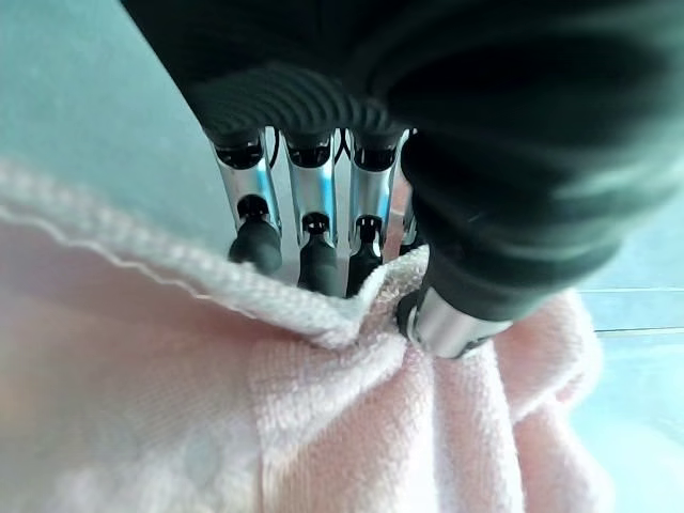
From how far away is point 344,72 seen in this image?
63mm

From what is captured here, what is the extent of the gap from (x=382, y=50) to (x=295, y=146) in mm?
81

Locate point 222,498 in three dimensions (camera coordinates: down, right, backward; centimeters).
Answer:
(8.8, -5.0, -13.3)

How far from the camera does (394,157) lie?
0.13 metres

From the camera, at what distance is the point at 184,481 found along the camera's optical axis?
138mm

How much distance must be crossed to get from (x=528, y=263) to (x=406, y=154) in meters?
0.03

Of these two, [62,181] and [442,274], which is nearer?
[442,274]

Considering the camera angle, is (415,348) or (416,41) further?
(415,348)

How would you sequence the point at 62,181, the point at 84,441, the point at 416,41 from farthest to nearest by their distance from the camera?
1. the point at 62,181
2. the point at 84,441
3. the point at 416,41

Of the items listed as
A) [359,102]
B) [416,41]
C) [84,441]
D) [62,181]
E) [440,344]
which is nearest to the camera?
[416,41]

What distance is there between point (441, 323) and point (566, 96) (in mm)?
66

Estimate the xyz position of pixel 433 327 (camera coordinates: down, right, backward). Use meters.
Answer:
(0.016, 0.026, -0.103)

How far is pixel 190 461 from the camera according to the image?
14.0 centimetres

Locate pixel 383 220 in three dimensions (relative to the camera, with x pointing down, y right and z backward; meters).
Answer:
(-0.025, 0.015, -0.148)

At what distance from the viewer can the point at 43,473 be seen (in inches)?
5.47

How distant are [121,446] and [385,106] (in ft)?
0.56

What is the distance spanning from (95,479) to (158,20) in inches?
6.68

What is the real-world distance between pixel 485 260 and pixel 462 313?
0.03 m

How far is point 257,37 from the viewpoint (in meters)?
0.06

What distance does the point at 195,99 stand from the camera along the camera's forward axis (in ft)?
0.28

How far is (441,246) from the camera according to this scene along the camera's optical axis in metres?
0.07

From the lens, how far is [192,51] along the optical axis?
0.223ft
